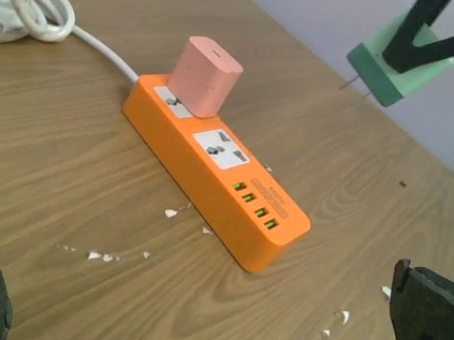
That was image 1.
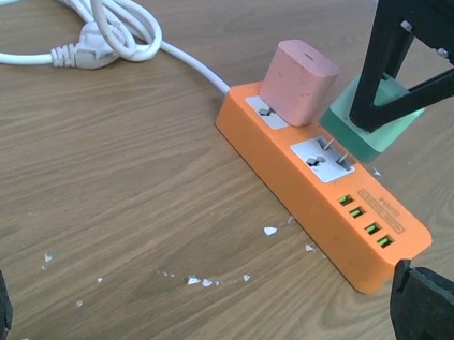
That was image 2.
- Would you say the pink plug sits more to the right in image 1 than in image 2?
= no
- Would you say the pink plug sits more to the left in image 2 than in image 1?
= no
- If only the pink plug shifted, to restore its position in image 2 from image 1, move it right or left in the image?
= right
